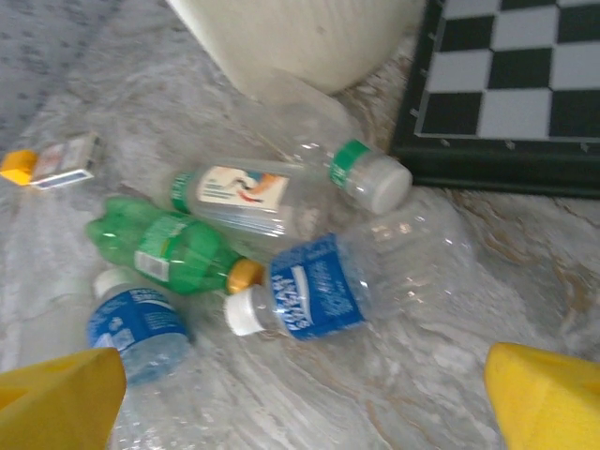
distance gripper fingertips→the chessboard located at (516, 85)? ~10.0 inches.
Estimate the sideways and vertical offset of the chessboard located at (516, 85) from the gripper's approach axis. Right 5.8 inches, up 2.1 inches.
